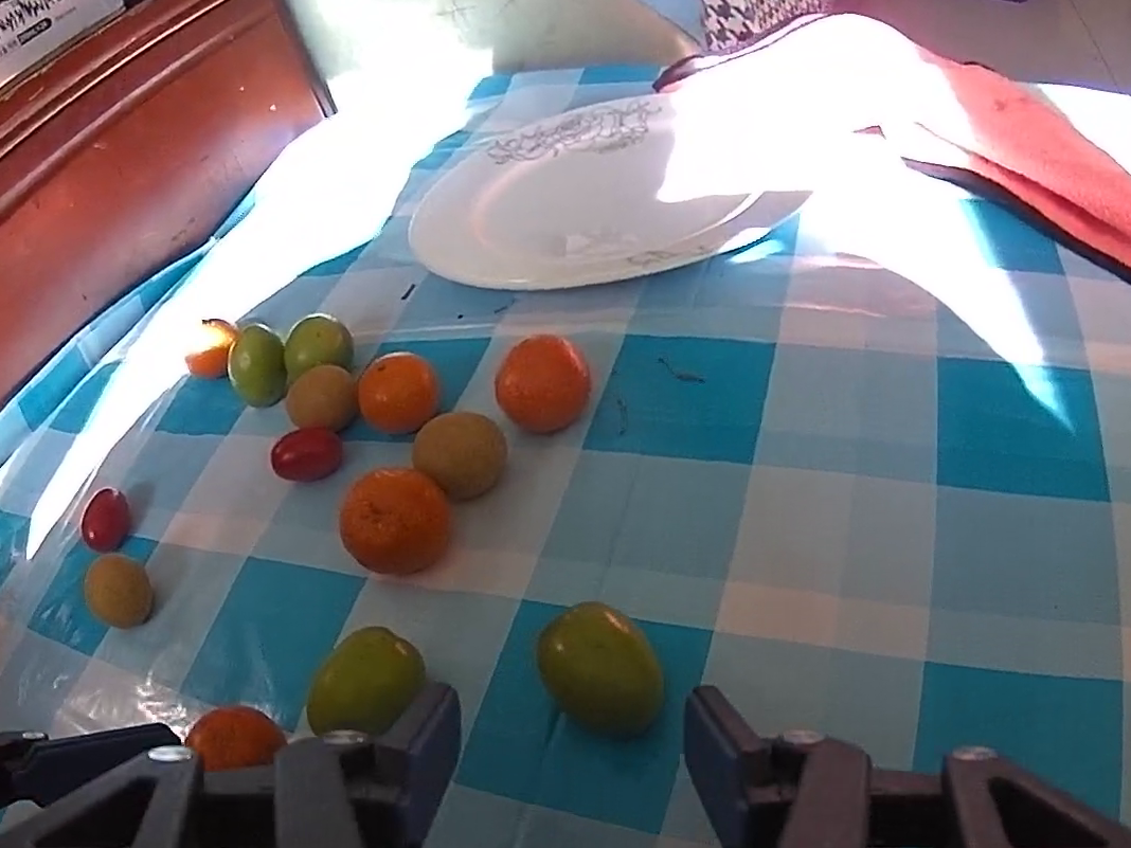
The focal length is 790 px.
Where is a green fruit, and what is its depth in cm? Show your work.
Location: (598, 667)
Edge pixels: (561, 614), (645, 731)
Apparent size = √((645 − 561)² + (731 − 614)²) = 144 px
Actual size ≈ 3.5 cm
Distance = focal length × actual size ÷ apparent size = 790 × 3.5 ÷ 144 = 19.2 cm
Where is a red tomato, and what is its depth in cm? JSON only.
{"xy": [310, 452], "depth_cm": 27.8}
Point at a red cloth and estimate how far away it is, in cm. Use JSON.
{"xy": [963, 123], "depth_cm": 28.5}
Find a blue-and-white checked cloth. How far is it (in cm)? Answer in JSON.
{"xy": [898, 476], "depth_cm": 22.0}
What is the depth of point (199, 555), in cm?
28.0
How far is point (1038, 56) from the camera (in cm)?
107.8
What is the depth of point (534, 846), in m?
0.182
